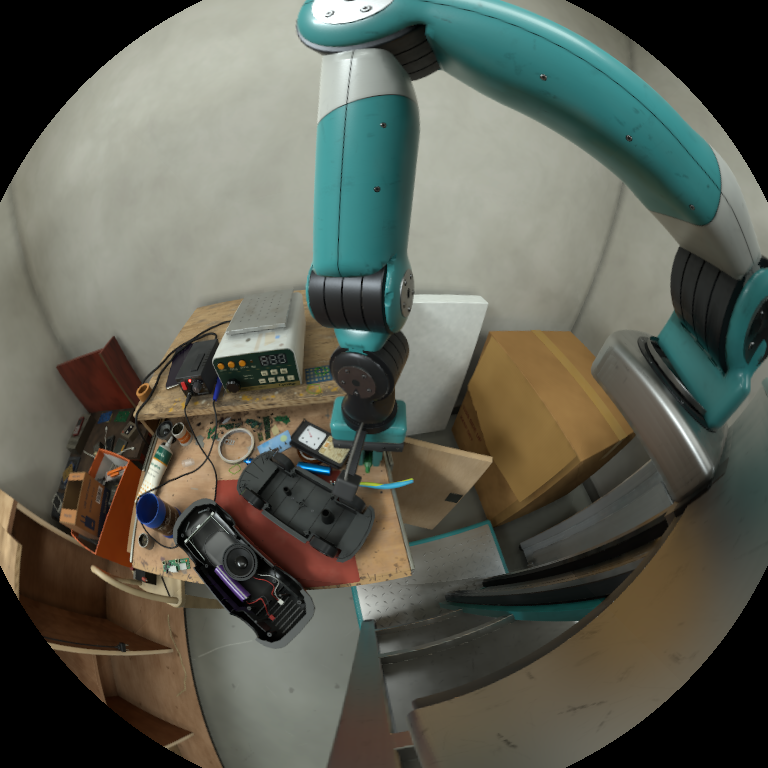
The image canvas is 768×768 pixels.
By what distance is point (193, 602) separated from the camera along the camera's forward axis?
1.240 feet

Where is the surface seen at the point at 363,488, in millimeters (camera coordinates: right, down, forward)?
(-33, 169, 390)

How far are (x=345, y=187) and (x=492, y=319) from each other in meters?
0.98

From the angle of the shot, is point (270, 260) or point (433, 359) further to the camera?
point (433, 359)

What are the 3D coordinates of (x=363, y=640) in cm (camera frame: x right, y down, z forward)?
(-4.0, 50.0, 31.9)

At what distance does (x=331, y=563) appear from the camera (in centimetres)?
29.7

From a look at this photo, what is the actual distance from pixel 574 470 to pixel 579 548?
0.980 ft

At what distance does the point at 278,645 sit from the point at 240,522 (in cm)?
20.4

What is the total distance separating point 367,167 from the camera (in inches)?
4.46

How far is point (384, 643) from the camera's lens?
37.1 cm

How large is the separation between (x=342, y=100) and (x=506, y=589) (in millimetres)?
652

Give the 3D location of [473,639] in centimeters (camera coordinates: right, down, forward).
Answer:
(13.4, 38.2, 22.8)

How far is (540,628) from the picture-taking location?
220 mm

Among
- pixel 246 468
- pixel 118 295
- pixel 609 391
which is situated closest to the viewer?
pixel 609 391

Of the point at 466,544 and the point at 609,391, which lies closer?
the point at 609,391

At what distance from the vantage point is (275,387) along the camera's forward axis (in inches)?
16.60

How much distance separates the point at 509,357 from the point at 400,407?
59.9 centimetres

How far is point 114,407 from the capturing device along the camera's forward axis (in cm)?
70.9

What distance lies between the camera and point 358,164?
11.2cm

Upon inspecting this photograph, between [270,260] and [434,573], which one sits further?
[434,573]

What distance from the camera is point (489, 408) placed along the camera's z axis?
2.915 feet

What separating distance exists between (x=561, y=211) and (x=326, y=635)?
5.887ft

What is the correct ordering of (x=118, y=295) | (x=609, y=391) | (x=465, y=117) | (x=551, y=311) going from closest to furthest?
(x=609, y=391)
(x=465, y=117)
(x=118, y=295)
(x=551, y=311)
